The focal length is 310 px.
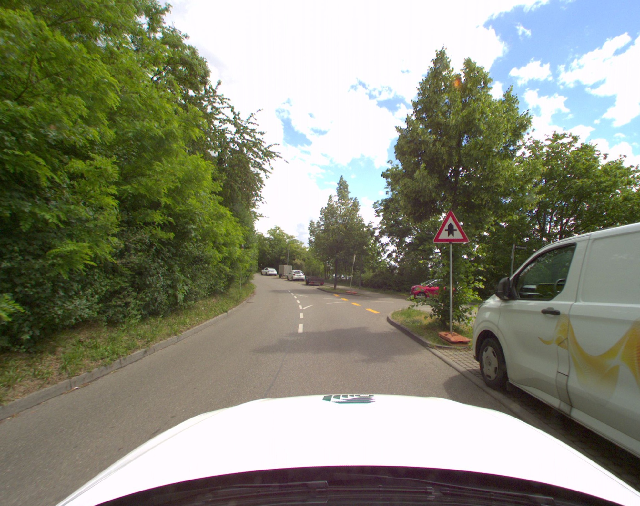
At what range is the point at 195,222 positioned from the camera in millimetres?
7877

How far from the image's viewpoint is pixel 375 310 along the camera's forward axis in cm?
1336

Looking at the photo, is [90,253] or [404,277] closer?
[90,253]

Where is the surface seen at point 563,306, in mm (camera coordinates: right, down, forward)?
(2239, 483, 2663)

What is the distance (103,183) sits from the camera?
15.3ft

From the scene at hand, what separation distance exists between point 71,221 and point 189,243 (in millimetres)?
3929

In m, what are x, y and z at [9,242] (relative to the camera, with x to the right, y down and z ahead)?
(-3.74, -0.11, 4.15)

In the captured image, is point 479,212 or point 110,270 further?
point 479,212

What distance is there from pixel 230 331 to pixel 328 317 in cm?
368

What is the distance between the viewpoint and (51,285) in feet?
14.4

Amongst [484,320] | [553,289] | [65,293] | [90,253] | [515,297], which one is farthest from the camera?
[65,293]

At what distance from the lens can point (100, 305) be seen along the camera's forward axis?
19.2ft

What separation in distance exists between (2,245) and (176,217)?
357cm

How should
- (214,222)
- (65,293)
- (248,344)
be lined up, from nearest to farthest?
(65,293)
(248,344)
(214,222)

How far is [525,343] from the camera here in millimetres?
3170

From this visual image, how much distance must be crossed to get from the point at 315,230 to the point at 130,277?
815 inches

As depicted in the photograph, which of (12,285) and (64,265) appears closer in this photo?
(12,285)

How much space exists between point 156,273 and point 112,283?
1054 mm

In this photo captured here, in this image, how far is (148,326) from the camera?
705 cm

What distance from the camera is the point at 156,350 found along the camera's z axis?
6.48m

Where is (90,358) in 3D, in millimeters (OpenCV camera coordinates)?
(-3525, 1627, 5064)

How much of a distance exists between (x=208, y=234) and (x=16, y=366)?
5907 mm

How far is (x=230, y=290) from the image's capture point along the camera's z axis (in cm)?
1523
